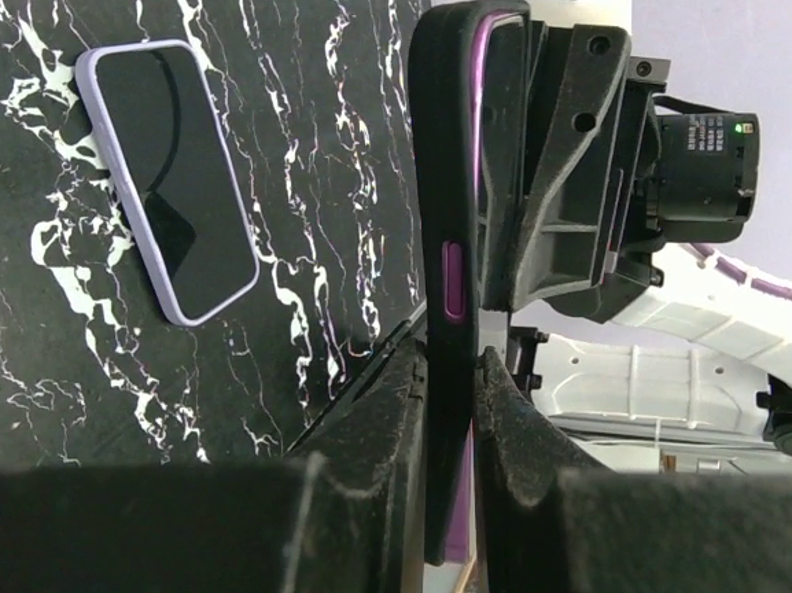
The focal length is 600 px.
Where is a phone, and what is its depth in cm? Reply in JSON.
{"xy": [169, 176], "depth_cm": 32.3}
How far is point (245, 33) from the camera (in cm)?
39.2
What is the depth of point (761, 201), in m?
0.705
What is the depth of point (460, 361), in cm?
13.1
